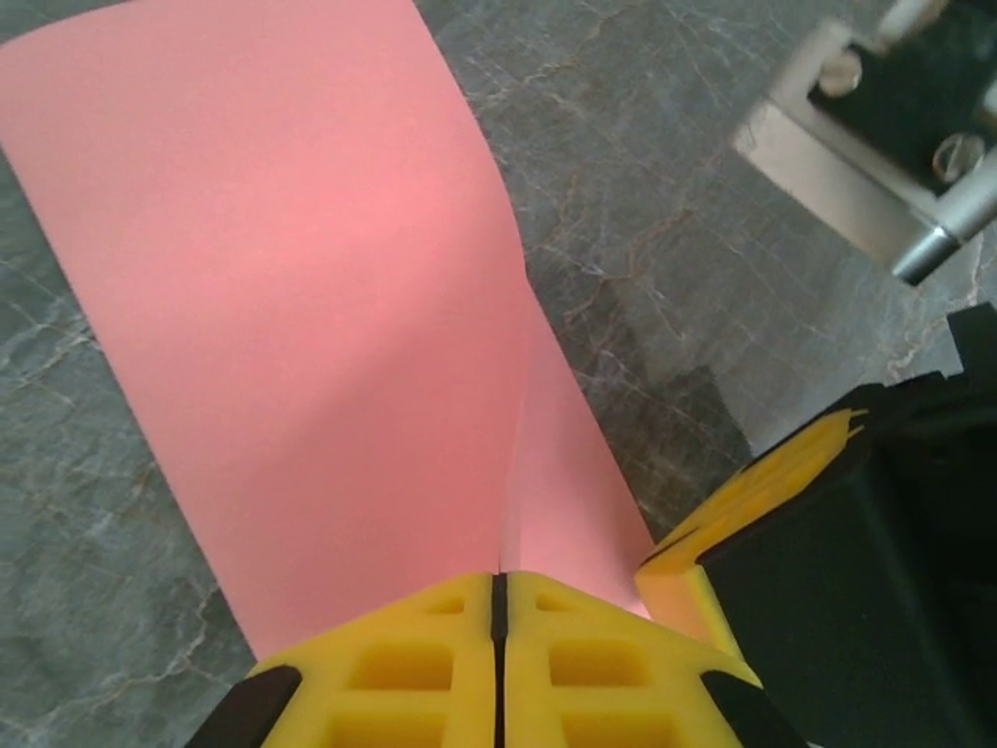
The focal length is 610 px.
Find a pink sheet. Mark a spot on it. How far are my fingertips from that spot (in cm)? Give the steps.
Where the fingertips would meet: at (498, 602), depth ≈ 9.4 cm
Pink sheet: at (260, 183), depth ≈ 14.2 cm
Forward = object depth - fingertip depth = 14.2 - 9.4 = 4.8 cm
Right of the fingertips ≈ -5.5 cm
Down from the fingertips ≈ -7.9 cm
Total distance = sqrt(forward^2 + right^2 + down^2) = sqrt(4.8^2 + (-5.5)^2 + (-7.9)^2) = 10.8 cm
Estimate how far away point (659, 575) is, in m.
0.132
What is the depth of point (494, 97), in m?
0.164
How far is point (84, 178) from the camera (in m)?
0.130
